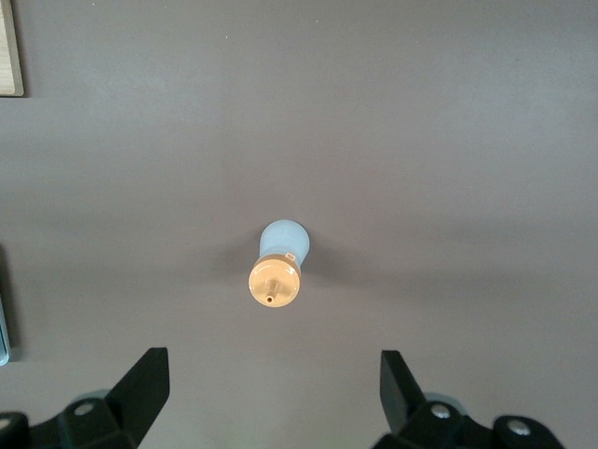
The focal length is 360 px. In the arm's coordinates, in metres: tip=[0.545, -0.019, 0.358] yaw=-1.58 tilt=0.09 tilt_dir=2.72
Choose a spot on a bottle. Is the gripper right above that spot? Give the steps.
Bottle: pixel (278, 261)
Going straight down, the gripper lands at: (299, 218)
Gap right in the picture ≈ -0.017 m
Gap up in the picture ≈ -0.015 m
Picture right, in the arm's axes = (cos(yaw), sin(yaw)) = (cos(-1.58), sin(-1.58)) = (-0.009, -1.000)
Picture up, in the arm's axes = (-sin(yaw), cos(yaw)) = (1.000, -0.009)
Move = gap right · picture right + gap up · picture up = -0.017 · (-0.009, -1.000) + (-0.015) · (1.000, -0.009) = (-0.015, 0.017) m
New position = tip + move = (0.545, -0.019) + (-0.015, 0.017) = (0.530, -0.002) m
Length of the move = √((-0.015)² + 0.017²) = 0.023 m
Lined up (within 0.02 m)? 0.023 ≥ 0.02, so no
